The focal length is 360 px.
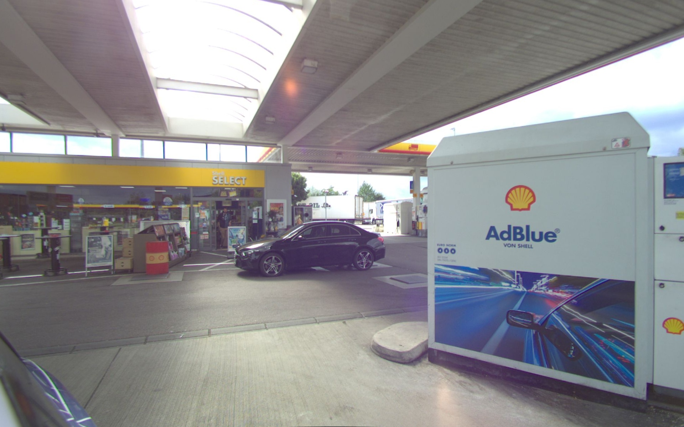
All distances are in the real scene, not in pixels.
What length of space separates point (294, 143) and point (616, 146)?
49.6ft

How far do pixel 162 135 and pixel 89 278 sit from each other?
25.2 feet

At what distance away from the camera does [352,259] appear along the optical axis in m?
10.4

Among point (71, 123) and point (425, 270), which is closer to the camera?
point (425, 270)

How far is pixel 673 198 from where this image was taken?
2650 millimetres

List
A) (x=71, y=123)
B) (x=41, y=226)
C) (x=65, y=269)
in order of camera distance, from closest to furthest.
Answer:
(x=65, y=269) < (x=71, y=123) < (x=41, y=226)

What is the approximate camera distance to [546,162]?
304cm

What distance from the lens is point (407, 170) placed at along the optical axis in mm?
28573

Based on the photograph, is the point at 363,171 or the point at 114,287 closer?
the point at 114,287

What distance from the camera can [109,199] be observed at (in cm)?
2381

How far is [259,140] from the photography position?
54.5 feet

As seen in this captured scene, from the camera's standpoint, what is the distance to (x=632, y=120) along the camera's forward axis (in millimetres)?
2697

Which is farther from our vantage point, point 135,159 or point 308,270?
point 135,159

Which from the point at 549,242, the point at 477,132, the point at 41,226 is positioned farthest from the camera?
the point at 41,226

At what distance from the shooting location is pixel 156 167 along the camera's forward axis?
1530 centimetres

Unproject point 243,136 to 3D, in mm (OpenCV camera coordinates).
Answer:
(-4108, -3235, 15600)

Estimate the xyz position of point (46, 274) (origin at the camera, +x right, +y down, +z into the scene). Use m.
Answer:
(-8.30, 1.73, 10.15)

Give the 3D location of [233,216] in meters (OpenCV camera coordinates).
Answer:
(-6.08, 0.23, 20.96)

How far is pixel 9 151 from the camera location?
13.6m

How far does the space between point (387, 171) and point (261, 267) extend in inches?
820

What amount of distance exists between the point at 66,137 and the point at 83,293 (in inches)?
396

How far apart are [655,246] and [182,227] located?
1508 centimetres

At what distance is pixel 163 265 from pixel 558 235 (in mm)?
9768
